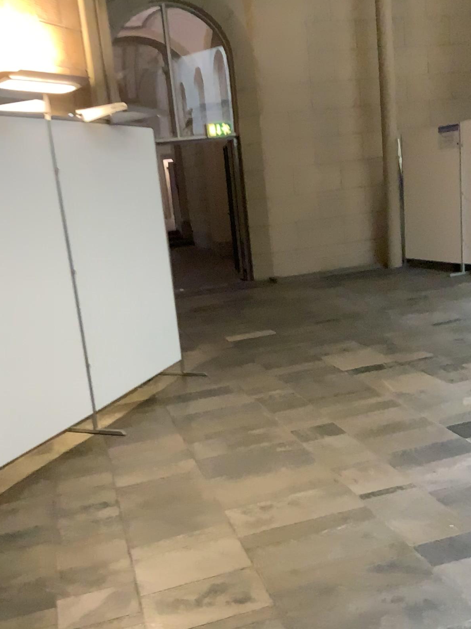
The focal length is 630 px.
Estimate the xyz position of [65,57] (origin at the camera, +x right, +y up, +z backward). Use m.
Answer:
(-1.13, 1.71, -4.27)

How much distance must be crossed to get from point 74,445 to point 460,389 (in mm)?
2506

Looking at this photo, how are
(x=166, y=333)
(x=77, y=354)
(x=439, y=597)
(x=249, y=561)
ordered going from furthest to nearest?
1. (x=166, y=333)
2. (x=77, y=354)
3. (x=249, y=561)
4. (x=439, y=597)

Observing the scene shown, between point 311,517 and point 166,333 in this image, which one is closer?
point 311,517

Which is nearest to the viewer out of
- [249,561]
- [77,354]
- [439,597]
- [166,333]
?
[439,597]

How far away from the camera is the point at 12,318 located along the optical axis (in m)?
3.40

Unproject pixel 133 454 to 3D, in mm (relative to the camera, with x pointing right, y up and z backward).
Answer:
(-591, -814, -3633)

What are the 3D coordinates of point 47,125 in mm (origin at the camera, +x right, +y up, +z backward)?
(-1095, 1100, -3712)

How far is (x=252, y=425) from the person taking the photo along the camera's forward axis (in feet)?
12.7

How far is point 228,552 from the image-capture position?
8.36ft

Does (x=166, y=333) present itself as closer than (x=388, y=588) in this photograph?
No

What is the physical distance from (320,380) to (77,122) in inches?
94.6

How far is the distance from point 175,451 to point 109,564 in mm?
1097

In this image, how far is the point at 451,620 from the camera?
2031mm

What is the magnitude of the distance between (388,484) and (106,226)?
246 centimetres

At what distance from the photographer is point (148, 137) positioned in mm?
4731

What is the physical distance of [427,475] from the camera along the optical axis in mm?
3010

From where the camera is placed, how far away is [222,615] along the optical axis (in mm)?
2177

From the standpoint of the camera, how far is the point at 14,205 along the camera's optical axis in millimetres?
3450

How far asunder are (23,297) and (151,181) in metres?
1.65

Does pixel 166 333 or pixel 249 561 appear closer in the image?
pixel 249 561

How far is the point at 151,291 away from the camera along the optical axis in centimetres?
477

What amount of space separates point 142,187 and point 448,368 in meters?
2.59
